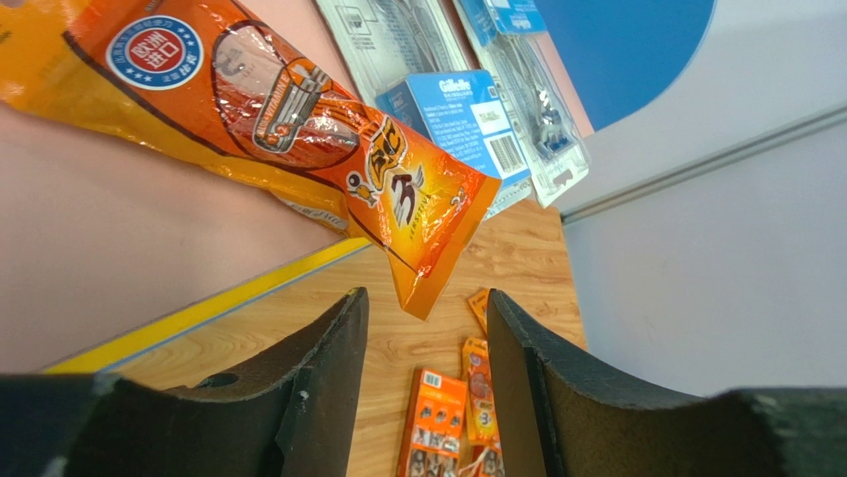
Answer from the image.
What's the lateral misalignment of the orange bag at [298, 128] relative to the jaws? Roughly is fine.
left by 2in

State the lateral offset of the pink board at [118, 239] with respect to the gripper tips. Roughly is fine.
left by 4in

